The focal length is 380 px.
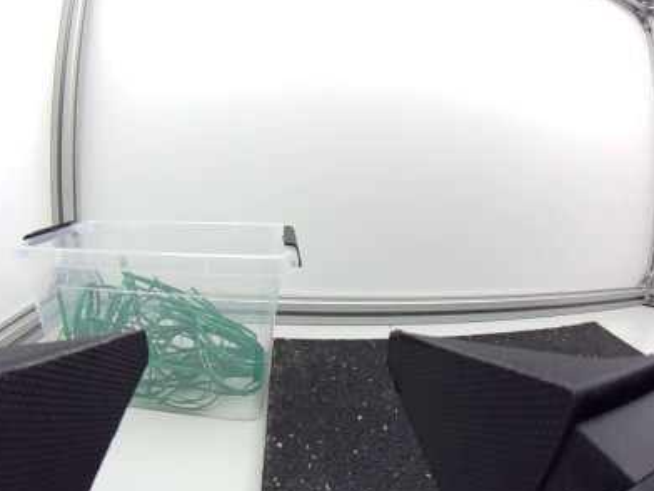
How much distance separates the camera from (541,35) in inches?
23.69

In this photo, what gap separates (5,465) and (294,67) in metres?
0.63

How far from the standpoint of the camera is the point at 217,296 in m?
0.30

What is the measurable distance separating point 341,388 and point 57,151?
0.57 m

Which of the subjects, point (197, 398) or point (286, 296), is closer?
point (197, 398)

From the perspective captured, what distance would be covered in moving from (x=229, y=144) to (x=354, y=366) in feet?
1.29

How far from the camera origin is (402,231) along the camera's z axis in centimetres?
64.9

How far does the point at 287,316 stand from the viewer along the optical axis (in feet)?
1.99

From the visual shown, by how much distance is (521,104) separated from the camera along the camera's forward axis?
626 mm

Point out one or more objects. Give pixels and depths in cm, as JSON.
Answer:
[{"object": "bin", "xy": [157, 231], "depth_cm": 45.0}]

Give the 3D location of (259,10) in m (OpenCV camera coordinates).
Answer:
(-0.100, -0.396, 0.544)

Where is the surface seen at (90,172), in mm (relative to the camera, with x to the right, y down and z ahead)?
(-412, -130, 565)

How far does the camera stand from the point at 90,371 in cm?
6.6

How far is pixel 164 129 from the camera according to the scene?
56.8 cm

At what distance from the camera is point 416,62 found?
1.940ft

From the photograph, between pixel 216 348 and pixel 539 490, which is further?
pixel 216 348

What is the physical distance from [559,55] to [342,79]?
489 mm

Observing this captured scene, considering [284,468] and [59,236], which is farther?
[59,236]
